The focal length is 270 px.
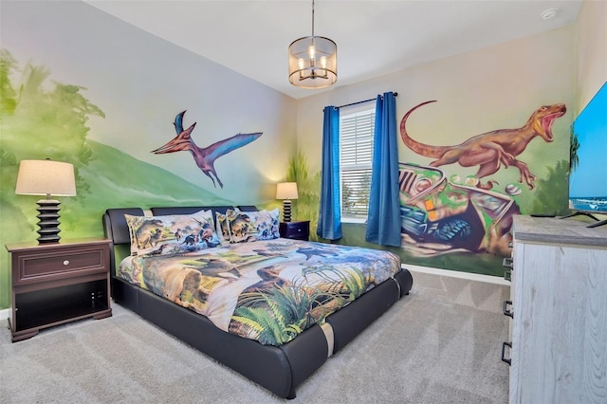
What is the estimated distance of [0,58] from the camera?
7.43ft

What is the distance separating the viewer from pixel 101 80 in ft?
9.25

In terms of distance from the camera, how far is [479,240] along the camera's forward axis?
345 cm

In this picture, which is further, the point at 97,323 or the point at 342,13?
the point at 342,13

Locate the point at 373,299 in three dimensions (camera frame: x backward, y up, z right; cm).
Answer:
(-220, -78, 56)

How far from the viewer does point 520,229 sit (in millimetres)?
1236

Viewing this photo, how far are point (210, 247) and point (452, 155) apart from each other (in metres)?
3.23

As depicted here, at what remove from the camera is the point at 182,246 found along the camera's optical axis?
2.70 metres

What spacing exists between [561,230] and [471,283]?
2.44 meters

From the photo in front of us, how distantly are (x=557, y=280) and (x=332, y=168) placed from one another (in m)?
3.72

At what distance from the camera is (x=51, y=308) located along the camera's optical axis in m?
2.37

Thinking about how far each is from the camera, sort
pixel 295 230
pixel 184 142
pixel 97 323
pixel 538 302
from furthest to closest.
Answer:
pixel 295 230 > pixel 184 142 > pixel 97 323 > pixel 538 302

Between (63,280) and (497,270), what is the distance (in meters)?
4.44

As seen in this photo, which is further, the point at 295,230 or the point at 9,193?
the point at 295,230

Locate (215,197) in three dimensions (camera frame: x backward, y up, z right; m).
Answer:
(-3.87, 0.06, -1.23)

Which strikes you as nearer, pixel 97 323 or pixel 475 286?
pixel 97 323

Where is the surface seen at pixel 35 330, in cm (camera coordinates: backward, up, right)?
(-204, -96, -199)

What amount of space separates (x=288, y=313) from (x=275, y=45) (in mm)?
3145

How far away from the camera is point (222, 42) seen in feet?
10.9

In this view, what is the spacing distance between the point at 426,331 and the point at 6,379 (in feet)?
8.86

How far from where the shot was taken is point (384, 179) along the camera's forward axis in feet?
13.2

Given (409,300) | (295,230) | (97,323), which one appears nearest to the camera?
(97,323)

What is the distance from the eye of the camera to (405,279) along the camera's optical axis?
2773 mm
